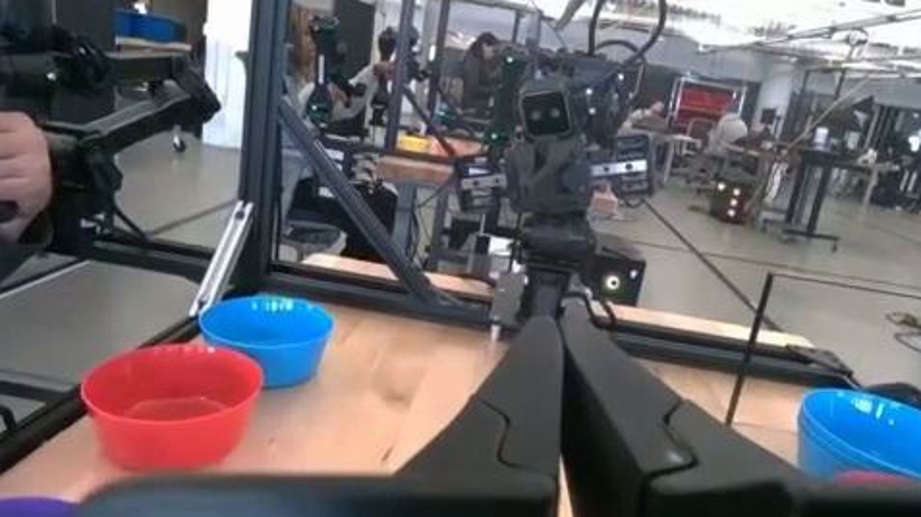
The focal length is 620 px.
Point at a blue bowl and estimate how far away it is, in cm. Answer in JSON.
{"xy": [265, 326], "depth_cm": 60.8}
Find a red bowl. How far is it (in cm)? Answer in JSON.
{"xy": [170, 394], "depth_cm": 49.4}
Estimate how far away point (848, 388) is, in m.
0.71
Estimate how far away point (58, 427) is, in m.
0.44
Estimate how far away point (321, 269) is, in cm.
79.0
